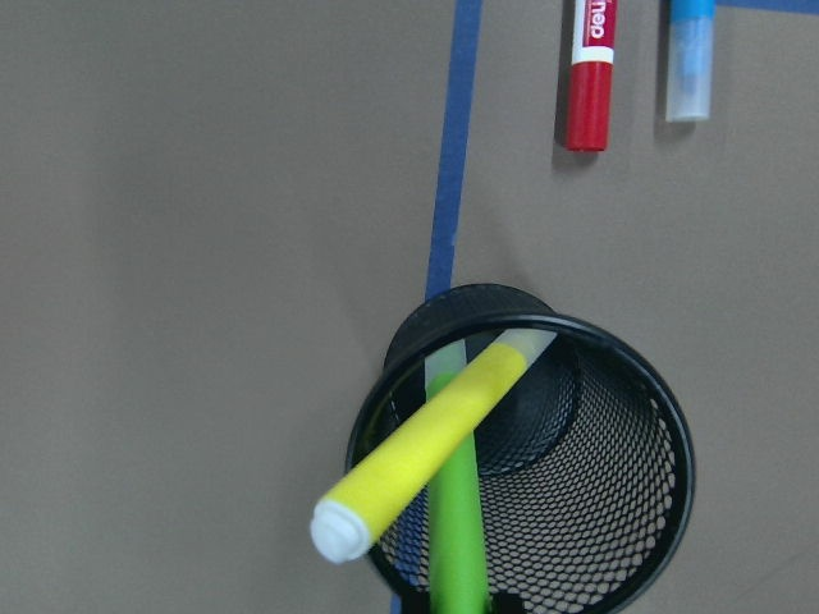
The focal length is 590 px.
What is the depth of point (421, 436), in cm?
15.2
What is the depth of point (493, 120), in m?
0.231
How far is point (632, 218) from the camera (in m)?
0.234
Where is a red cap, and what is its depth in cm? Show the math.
Pixel: (590, 82)
Opposite edges: (586, 150), (592, 61)
Size in pixels = √((592 − 586)² + (150 − 61)²) = 89 px
Actual size ≈ 3.1 cm
Distance = focal length × actual size / size in pixels = 590 × 3.1 / 89 = 20.6 cm
